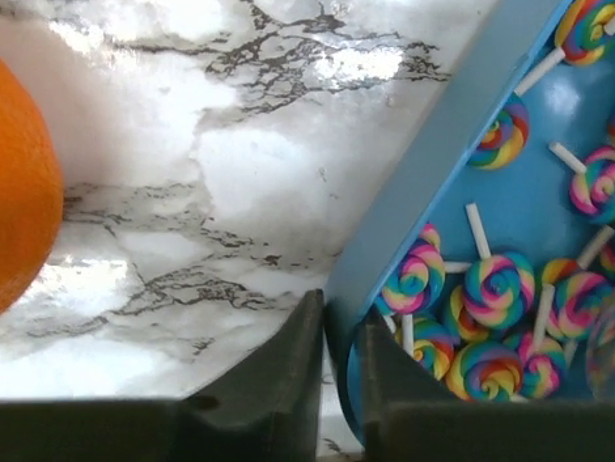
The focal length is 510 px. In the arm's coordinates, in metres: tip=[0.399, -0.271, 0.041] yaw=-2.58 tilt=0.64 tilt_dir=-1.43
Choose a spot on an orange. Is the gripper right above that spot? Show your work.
Orange: at (4, 173)
Where the gripper would land: (347, 315)
Error right in the picture ≈ -0.069 m
Error up in the picture ≈ 0.048 m
Picture right, in the arm's axes = (cos(yaw), sin(yaw)) = (cos(-2.58), sin(-2.58)) = (-0.846, -0.533)
Picture up, in the arm's axes = (-sin(yaw), cos(yaw)) = (0.533, -0.846)
Move = error right × picture right + error up × picture up = -0.069 × (-0.846, -0.533) + 0.048 × (0.533, -0.846) = (0.084, -0.004) m
New position = tip + move = (0.399, -0.271) + (0.084, -0.004) = (0.483, -0.275) m
Distance to move = √(0.084² + (-0.004)²) = 0.084 m
Lined up (within 0.02 m)? 0.084 ≥ 0.02, so no
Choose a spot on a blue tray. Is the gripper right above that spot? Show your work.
Blue tray: at (530, 219)
Where the gripper would land: (347, 315)
Error right in the picture ≈ 0.066 m
Error up in the picture ≈ 0.021 m
Picture right, in the arm's axes = (cos(yaw), sin(yaw)) = (cos(-2.58), sin(-2.58)) = (-0.846, -0.533)
Picture up, in the arm's axes = (-sin(yaw), cos(yaw)) = (0.533, -0.846)
Move = error right × picture right + error up × picture up = 0.066 × (-0.846, -0.533) + 0.021 × (0.533, -0.846) = (-0.045, -0.053) m
New position = tip + move = (0.399, -0.271) + (-0.045, -0.053) = (0.354, -0.324) m
Distance to move = √((-0.045)² + (-0.053)²) = 0.070 m
Lined up (within 0.02 m)? 0.070 ≥ 0.02, so no
